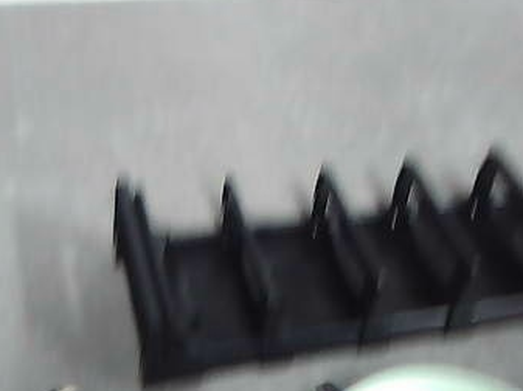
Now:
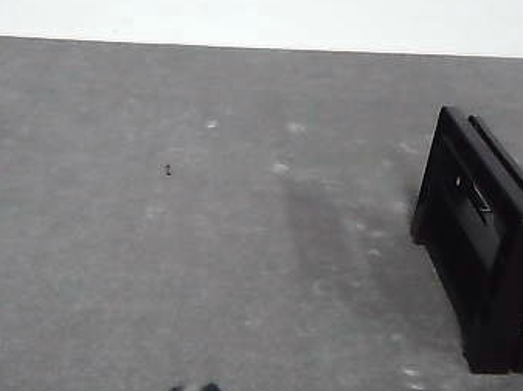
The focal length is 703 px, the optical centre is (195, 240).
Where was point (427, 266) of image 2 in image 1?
[124, 293]
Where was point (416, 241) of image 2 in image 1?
[116, 267]
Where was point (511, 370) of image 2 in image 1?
[167, 387]
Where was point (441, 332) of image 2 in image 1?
[125, 361]
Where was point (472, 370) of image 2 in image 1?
out of view
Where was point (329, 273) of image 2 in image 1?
[47, 316]
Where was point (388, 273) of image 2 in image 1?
[92, 307]
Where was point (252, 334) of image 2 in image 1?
out of view
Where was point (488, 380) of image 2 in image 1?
out of view
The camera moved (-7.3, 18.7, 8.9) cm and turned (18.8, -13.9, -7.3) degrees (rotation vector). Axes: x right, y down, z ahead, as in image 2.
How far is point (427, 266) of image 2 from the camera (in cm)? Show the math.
Match in image 1: (124, 293)
Lens distortion: small
Without the rotation = (124, 293) rotated by (-18.8, 13.9, 7.3) degrees = (275, 542)
Parallax in y = 542 - 266 = 276 px
Pixels from centre = 542 - 240 = 302 px
Depth = (focal length * move down - pixels from centre * move ahead) / parallax = (703 * 18.7 - 302 * 8.9) / 276 = (13146.1 - 2687.8) / 276 = 10458.3 / 276 = 37.9 cm
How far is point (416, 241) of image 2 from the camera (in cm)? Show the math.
Match in image 1: (116, 267)
Lens distortion: small
Without the rotation = (116, 267) rotated by (-18.8, 13.9, 7.3) degrees = (270, 511)
Parallax in y = 511 - 241 = 270 px
Pixels from centre = 511 - 240 = 271 px
Depth = (focal length * move down - pixels from centre * move ahead) / parallax = (703 * 18.7 - 271 * 8.9) / 270 = (13146.1 - 2411.9) / 270 = 10734.2 / 270 = 39.8 cm
